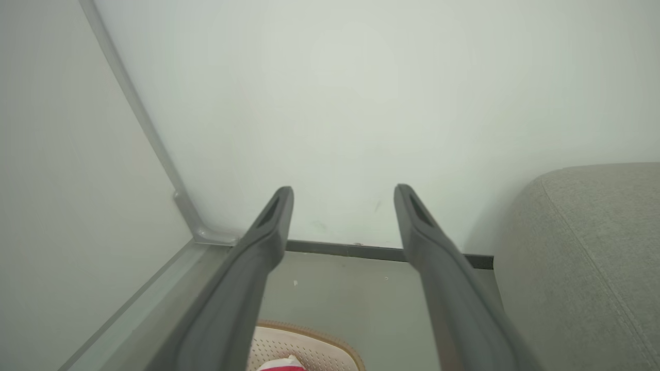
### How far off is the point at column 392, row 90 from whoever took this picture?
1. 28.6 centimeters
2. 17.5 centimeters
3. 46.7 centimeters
3.

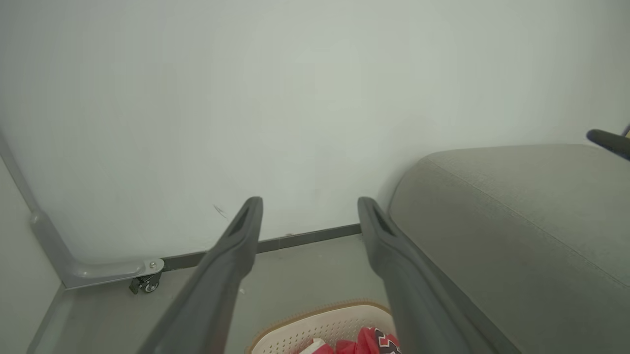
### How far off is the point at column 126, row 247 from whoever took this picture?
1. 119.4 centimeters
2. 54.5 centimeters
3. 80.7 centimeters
2.

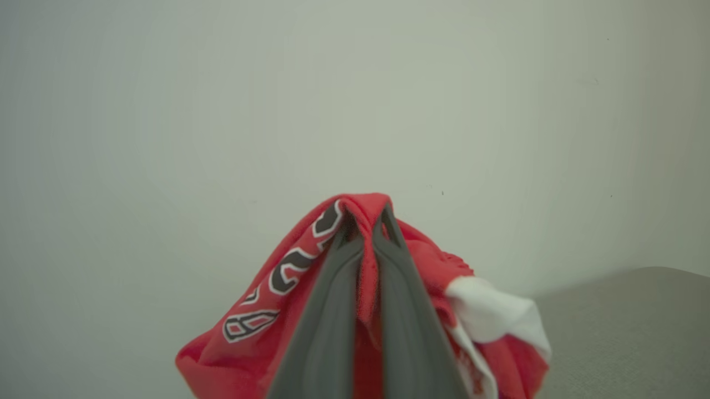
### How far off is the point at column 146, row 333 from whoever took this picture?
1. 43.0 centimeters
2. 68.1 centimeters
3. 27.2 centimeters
1.

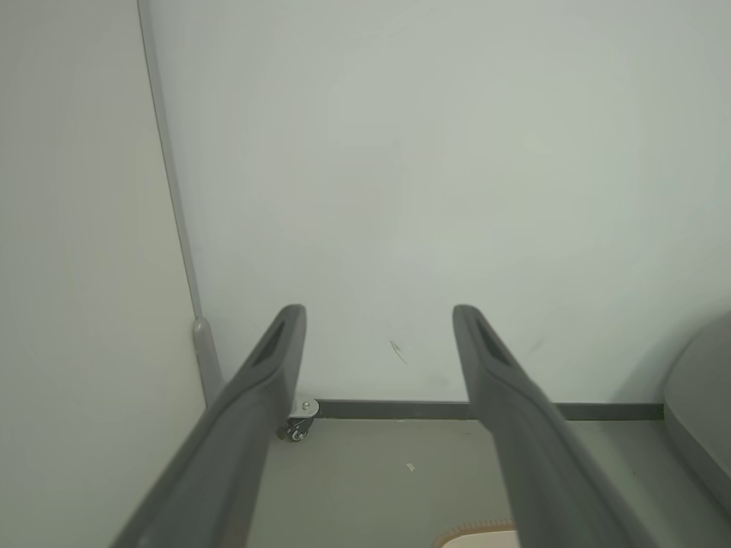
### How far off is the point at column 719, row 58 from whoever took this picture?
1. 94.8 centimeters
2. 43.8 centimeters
2.

